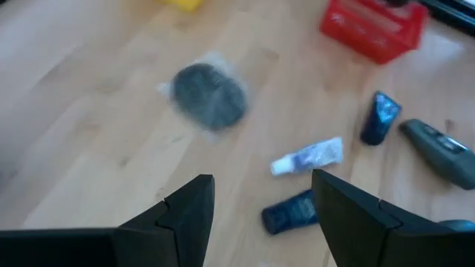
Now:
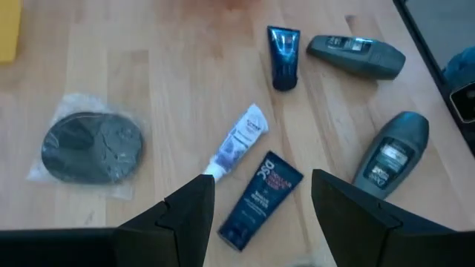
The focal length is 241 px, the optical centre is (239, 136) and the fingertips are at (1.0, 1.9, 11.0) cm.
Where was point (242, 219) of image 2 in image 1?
[289, 211]
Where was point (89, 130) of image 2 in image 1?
[210, 83]
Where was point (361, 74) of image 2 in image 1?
[439, 169]
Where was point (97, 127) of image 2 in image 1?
[217, 84]
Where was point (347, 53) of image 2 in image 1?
[437, 145]
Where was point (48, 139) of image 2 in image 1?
[184, 72]
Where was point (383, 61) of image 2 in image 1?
[467, 168]
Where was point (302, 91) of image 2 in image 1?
[379, 153]
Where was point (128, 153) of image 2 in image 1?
[228, 113]
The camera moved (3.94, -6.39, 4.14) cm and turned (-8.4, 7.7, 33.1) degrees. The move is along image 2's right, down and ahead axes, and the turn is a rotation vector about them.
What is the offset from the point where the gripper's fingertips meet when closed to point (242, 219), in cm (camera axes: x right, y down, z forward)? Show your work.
Match in image 1: (289, 211)
Lens distortion: small
Without the rotation = (289, 211) rotated by (8.4, -7.7, -33.1) degrees = (278, 146)
Shift in y = 146 - 219 = -73 px
Pixels from centre = 146 - 136 = 10 px
Depth = (focal length * move down - pixels from centre * move ahead) / shift = (241 * (-6.39) - 10 * 4.14) / (-73) = (-1539.99 - 41.4) / (-73) = -1581.39 / (-73) = 21.7 cm
Right of the camera = (x - centre x) * depth / focal length = (242 - 239) * 21.7 / 241 = 0.3 cm
Down from the camera = (y - centre y) * depth / focal length = (219 - 136) * 21.7 / 241 = 7.5 cm
Offset = (right, down, depth) - fingertips = (0.3, 7.5, 21.7) - (1.0, 1.9, 11.0) = (-0.7, 5.6, 10.7) cm
Between the fingers? no
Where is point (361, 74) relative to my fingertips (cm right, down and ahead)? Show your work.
Match in image 1: (439, 169)
Lens distortion: small
Without the rotation = (439, 169) rotated by (8.4, -7.7, -33.1) degrees = (372, 36)
Shift in y = 36 - 74 = -38 px
Pixels from centre = 36 - 136 = -100 px
Depth = (focal length * move down - pixels from centre * move ahead) / shift = (241 * (-6.39) - (-100) * 4.14) / (-38) = (-1539.99 - (-414)) / (-38) = -1125.99 / (-38) = 29.6 cm
Right of the camera = (x - centre x) * depth / focal length = (361 - 239) * 29.6 / 241 = 15.0 cm
Down from the camera = (y - centre y) * depth / focal length = (74 - 136) * 29.6 / 241 = -7.6 cm
Offset = (right, down, depth) - fingertips = (15.0, -7.6, 29.6) - (1.0, 1.9, 11.0) = (14.0, -9.5, 18.6) cm
Between the fingers? no
